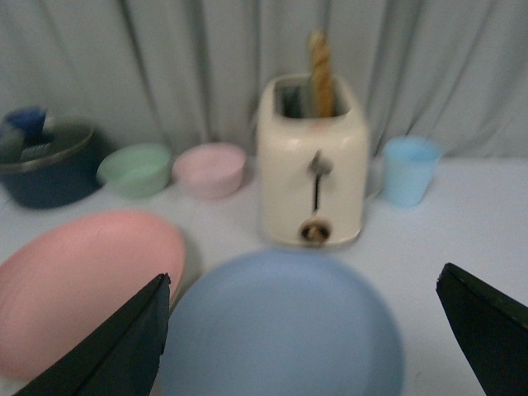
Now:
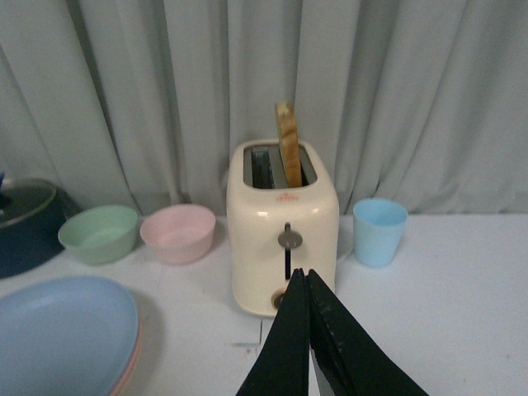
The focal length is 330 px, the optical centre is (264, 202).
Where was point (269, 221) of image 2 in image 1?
[299, 150]
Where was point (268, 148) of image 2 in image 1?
[299, 83]
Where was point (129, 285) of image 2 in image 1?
[165, 218]
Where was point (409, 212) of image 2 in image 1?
[443, 154]
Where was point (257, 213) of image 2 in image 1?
[288, 142]
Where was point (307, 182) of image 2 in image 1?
[339, 113]
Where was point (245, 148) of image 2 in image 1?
[276, 84]
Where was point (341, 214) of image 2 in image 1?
[371, 154]
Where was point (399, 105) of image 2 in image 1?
[441, 35]
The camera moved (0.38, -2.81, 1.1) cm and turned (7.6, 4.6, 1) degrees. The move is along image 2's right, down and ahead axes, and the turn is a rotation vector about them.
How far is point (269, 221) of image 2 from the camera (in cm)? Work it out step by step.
Match in image 1: (299, 150)
Lens distortion: small
Without the rotation = (299, 150) rotated by (-7.6, -4.6, -1) degrees = (272, 194)
Parallax in y = 194 - 221 = -27 px
Pixels from centre = 194 - 202 = -8 px
Depth = (focal length × move down - pixels from centre × move ahead) / parallax = (330 × (-2.81) - (-8) × 1.1) / (-27) = (-927.3 - (-8.8)) / (-27) = -918.5 / (-27) = 34.0 cm
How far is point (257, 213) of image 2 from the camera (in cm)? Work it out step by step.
Match in image 1: (288, 142)
Lens distortion: small
Without the rotation = (288, 142) rotated by (-7.6, -4.6, -1) degrees = (261, 186)
Parallax in y = 186 - 213 = -27 px
Pixels from centre = 186 - 202 = -16 px
Depth = (focal length × move down - pixels from centre × move ahead) / parallax = (330 × (-2.81) - (-16) × 1.1) / (-27) = (-927.3 - (-17.6)) / (-27) = -909.7 / (-27) = 33.7 cm
